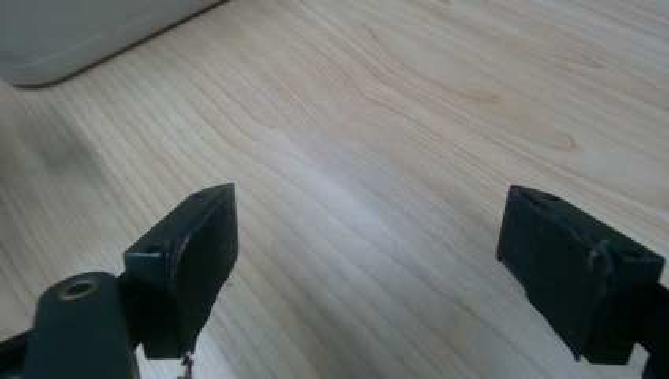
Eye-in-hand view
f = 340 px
Q1. Would you say the bin located at (79, 30) or the point at (439, 327) is farther from the camera?
A1. the bin located at (79, 30)

Q2. Would you say the point at (38, 67) or the point at (273, 174) is farther from the camera?
A2. the point at (38, 67)

Q3. Would you say the point at (322, 117) or the point at (160, 302) is farther from the camera?
A3. the point at (322, 117)

Q4. Would you say the point at (155, 300) or the point at (177, 54) is farther from the camera?
A4. the point at (177, 54)

Q5. What is the distance between the bin located at (79, 30) and the point at (439, 327), measured point to point? A rough figure will do.
A5. 231mm

